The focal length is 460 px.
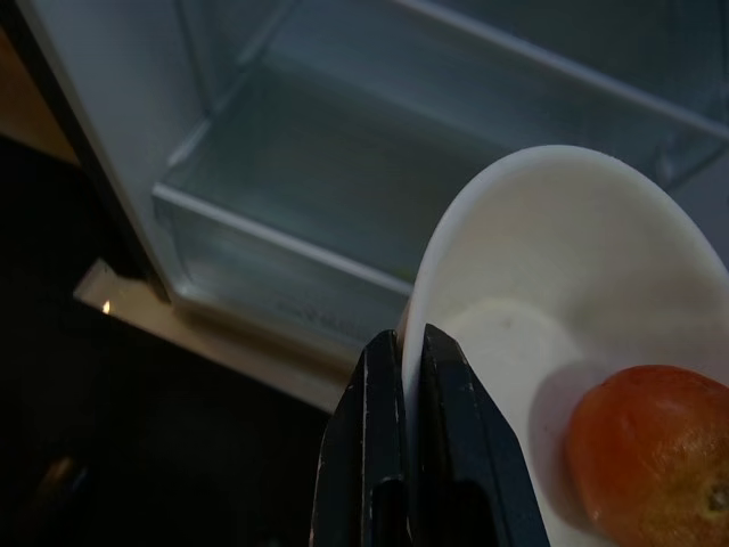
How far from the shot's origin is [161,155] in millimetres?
451

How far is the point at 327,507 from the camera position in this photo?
63mm

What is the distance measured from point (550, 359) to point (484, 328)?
2.7 centimetres

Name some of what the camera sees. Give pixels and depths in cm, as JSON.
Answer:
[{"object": "tomato", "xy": [645, 451], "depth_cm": 11.7}]

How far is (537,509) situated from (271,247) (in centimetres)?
44.2

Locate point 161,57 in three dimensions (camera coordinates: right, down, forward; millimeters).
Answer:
(-172, -178, 387)

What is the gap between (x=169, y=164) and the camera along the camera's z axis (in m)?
0.477

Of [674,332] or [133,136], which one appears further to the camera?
[133,136]

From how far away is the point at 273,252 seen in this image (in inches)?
19.35

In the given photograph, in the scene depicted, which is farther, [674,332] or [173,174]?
[173,174]

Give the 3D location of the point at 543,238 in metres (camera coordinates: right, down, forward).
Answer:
(0.056, -0.009, 0.145)

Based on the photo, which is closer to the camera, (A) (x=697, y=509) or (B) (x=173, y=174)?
(A) (x=697, y=509)

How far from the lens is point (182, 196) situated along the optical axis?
1.494 feet

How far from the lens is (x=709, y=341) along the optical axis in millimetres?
152

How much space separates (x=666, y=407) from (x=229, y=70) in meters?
0.521

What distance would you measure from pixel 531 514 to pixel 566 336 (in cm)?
10.7

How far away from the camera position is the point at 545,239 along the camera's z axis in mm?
146

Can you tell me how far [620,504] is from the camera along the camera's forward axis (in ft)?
0.399
